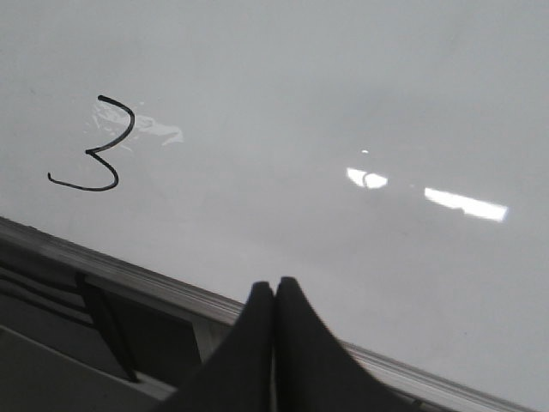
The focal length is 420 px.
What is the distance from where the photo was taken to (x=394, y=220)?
279 mm

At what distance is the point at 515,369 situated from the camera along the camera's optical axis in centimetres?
26.9

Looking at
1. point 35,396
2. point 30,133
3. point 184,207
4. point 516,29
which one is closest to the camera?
point 516,29

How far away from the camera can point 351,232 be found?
11.35 inches

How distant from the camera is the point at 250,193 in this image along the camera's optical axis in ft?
1.005

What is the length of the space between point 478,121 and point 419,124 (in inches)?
1.32

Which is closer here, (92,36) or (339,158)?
(339,158)

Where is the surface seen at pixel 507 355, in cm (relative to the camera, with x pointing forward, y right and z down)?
(27.0, 14.6, 10.1)

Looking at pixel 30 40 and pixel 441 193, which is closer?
pixel 441 193

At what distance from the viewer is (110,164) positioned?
0.337 metres

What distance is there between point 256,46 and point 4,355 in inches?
46.90

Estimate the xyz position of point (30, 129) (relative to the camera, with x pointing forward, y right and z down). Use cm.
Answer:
(35.5, -20.8, -5.7)

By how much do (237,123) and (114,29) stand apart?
121 millimetres

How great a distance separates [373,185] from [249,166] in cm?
8.9

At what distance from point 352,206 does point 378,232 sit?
0.025m

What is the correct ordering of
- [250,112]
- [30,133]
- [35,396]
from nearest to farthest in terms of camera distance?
[250,112], [30,133], [35,396]

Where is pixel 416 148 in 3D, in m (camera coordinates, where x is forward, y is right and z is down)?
(0.268, 0.088, -0.031)

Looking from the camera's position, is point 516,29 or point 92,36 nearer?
point 516,29

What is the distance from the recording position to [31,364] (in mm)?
1091

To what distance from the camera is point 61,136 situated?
347mm

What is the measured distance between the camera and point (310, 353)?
0.257 feet

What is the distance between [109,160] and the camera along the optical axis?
337 millimetres

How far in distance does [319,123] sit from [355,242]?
0.085 metres

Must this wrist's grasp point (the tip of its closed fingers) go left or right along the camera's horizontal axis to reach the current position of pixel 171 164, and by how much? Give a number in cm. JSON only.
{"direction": "left", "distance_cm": 8.2}

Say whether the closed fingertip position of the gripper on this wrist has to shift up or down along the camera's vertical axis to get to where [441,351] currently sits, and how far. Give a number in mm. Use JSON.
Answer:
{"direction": "down", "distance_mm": 71}

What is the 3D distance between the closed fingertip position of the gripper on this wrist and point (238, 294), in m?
0.210

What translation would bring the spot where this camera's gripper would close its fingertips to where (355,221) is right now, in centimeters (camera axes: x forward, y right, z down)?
(16.9, 5.2, -1.5)
